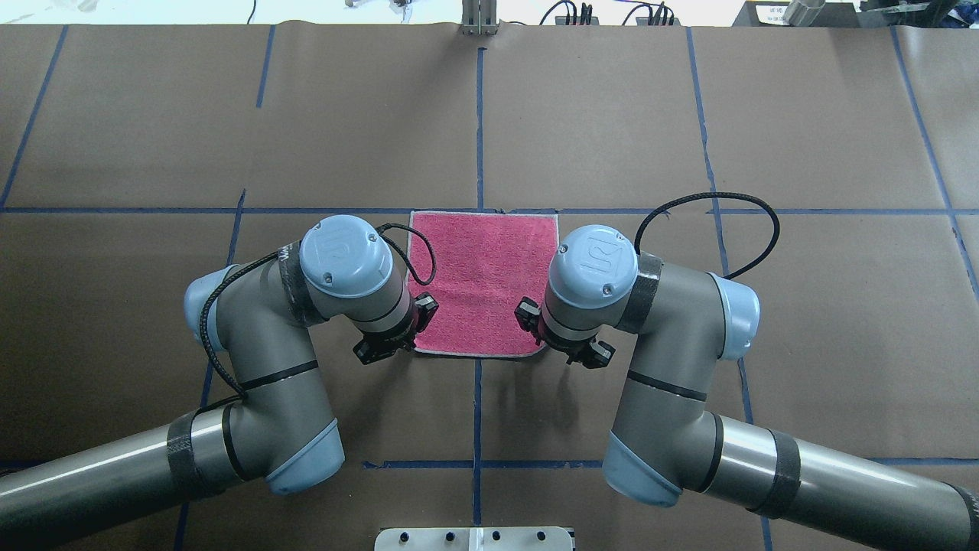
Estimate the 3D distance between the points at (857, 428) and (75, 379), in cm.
115.3
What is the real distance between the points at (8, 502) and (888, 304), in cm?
111.6
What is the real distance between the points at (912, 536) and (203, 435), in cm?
62.5
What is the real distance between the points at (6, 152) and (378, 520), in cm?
90.3
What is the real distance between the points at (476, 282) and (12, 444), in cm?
69.7
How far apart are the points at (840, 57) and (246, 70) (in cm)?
112.4
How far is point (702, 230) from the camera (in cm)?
89.0
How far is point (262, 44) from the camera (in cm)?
102.0
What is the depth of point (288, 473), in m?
0.488
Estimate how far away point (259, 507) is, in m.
0.733
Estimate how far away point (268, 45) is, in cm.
101.8
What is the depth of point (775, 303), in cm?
84.6
